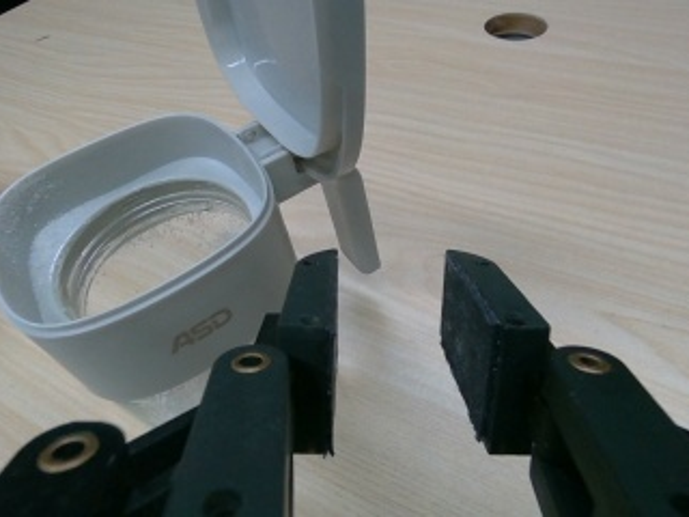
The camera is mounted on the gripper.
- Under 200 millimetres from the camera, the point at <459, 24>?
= No
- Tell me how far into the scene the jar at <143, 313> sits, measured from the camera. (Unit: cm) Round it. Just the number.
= 11
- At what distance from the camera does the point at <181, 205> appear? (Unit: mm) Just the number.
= 170
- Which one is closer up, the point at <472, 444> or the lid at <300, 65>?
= lid at <300, 65>
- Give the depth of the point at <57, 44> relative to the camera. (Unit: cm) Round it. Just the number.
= 46
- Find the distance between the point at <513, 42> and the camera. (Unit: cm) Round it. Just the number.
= 36
